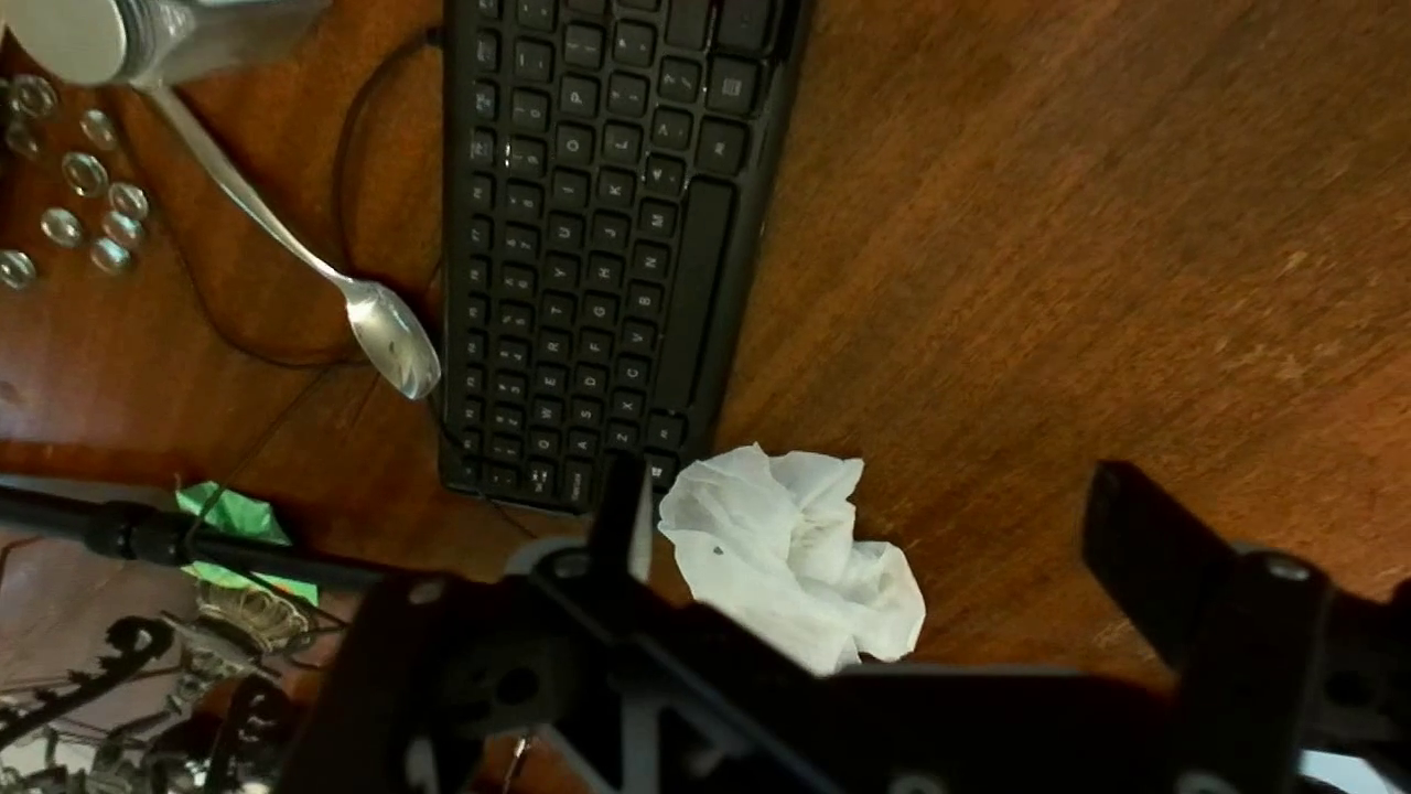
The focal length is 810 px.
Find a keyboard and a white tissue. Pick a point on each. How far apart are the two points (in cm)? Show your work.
Keyboard: at (620, 97), depth: about 31.8 cm
White tissue: at (820, 591), depth: about 40.5 cm
Offset in the image plane: about 23.3 cm
Depth offset = 40.5 - 31.8 = 8.7 cm
Distance = sqrt(offset in the image plane^2 + depth offset^2) = sqrt(23.3^2 + 8.7^2) = 24.9 cm
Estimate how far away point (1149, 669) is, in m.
0.43
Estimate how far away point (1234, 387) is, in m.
0.35
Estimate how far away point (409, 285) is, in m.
0.40
